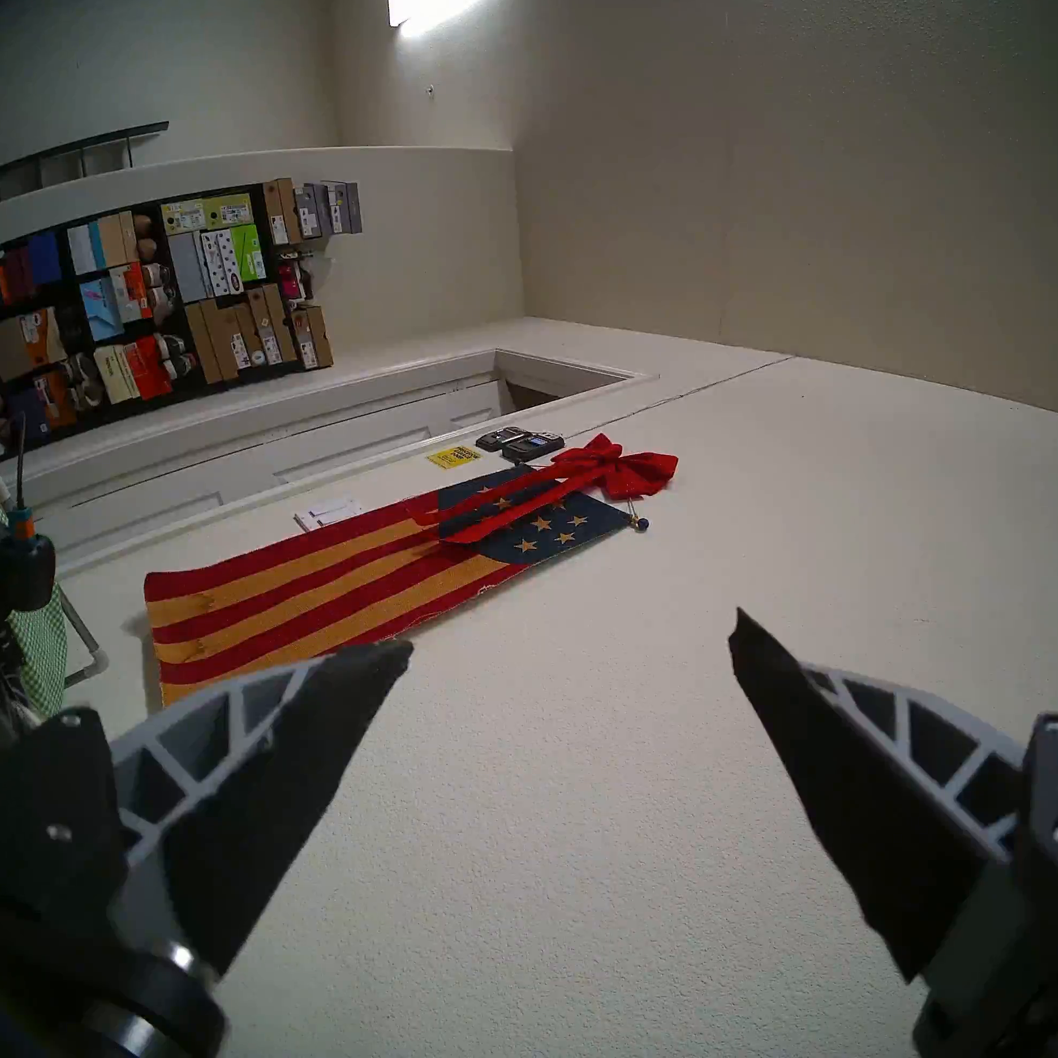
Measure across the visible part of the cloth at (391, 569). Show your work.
Actual size ~ 73.1 cm
Opposite edges: (153, 641), (606, 504)
Size in the image = sqrt((606 - 153)**2 + (641 - 504)**2) = 473 px
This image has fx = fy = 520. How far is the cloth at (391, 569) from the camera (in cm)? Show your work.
Distance = focal length * actual size / size in the image = 520 * 73.1 / 473 = 80.4 cm
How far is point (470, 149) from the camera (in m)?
2.491
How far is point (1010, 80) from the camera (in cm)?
104.0
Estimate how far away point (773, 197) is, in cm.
175.5
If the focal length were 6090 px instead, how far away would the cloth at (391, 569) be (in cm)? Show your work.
Distance = focal length * actual size / size in the image = 6090 * 73.1 / 473 = 941.2 cm
